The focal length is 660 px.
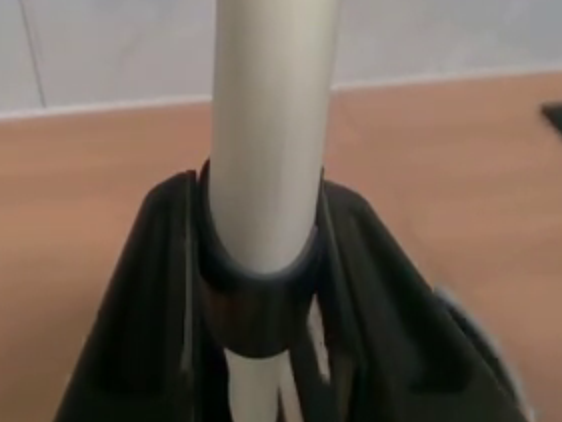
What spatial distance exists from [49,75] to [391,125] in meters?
0.357

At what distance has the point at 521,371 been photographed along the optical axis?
0.461 metres

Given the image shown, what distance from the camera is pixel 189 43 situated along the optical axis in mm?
663

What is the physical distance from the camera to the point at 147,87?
2.246ft

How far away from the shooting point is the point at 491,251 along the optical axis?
548mm

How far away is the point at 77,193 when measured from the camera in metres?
0.550

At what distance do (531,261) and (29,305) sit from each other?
0.397 m

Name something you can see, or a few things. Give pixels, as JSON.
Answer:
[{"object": "utensil", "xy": [275, 83]}]

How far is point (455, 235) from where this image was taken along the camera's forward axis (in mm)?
559

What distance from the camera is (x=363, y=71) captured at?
2.407 ft

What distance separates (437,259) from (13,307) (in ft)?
1.087

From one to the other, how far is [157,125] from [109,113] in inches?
2.15

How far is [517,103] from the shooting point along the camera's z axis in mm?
730

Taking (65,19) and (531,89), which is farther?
(531,89)

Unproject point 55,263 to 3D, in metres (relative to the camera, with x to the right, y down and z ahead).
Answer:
(-0.179, 0.041, 0.487)

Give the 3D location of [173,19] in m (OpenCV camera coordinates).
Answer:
(-0.111, -0.192, 0.641)
